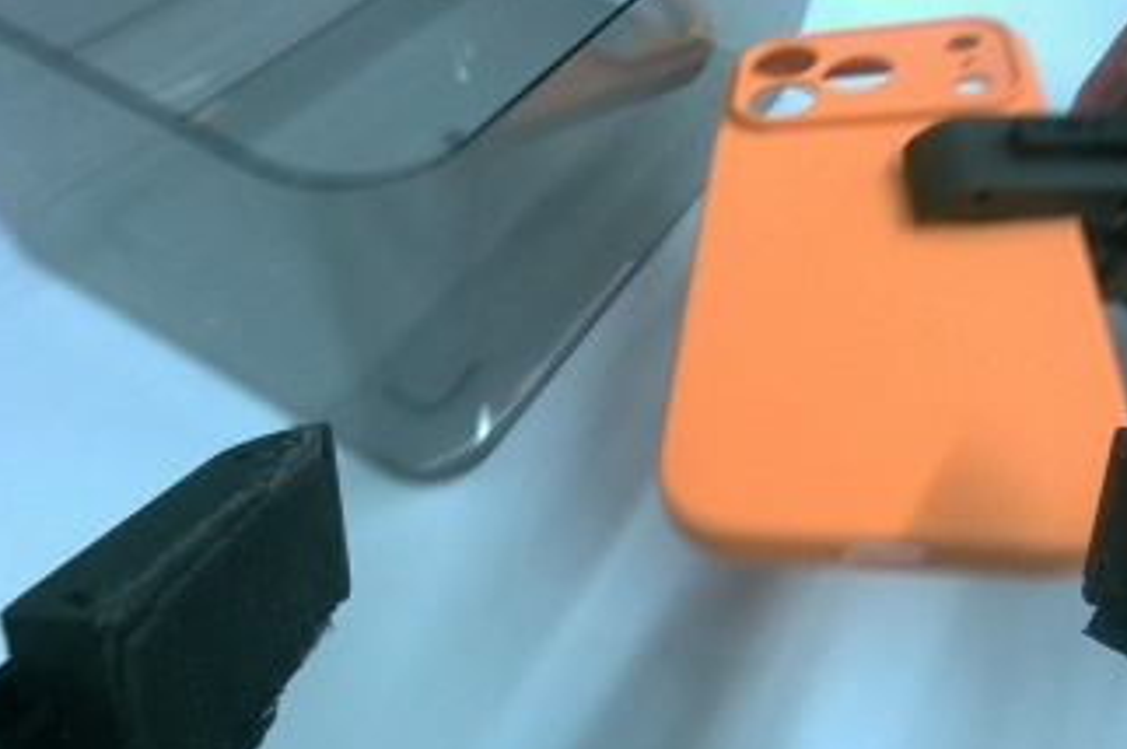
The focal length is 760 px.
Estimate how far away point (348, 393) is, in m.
0.166
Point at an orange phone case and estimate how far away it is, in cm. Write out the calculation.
Pixel: (897, 400)
Edges: (691, 279), (1100, 301)
Apparent span = √((1100 − 691)² + (301 − 279)²) = 410 px
Physical span ≈ 7.1 cm
Depth = focal length × physical span / apparent span = 760 × 7.1 / 410 = 13.2 cm
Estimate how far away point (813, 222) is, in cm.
14.5
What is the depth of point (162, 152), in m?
0.119
